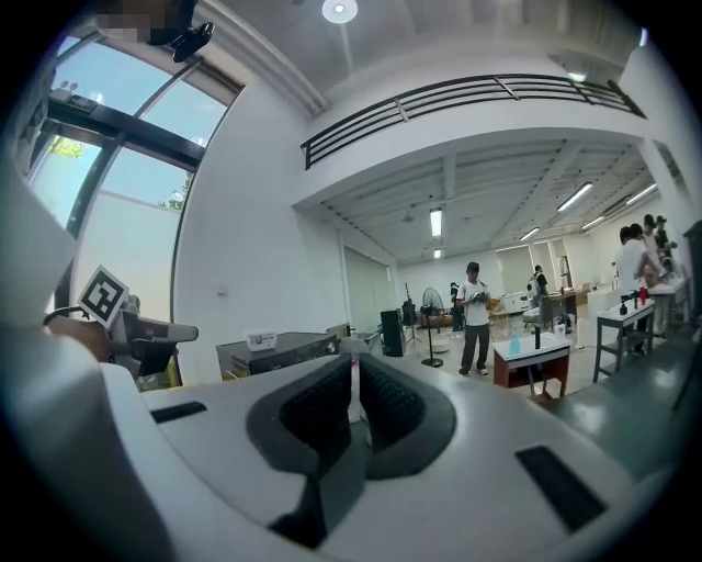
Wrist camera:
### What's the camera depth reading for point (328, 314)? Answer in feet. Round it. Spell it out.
Eight feet.

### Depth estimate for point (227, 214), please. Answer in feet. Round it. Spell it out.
Four feet.

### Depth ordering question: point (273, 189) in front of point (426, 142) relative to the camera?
No.

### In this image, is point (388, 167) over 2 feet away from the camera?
Yes.

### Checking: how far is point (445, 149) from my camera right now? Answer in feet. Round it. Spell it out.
Four feet.

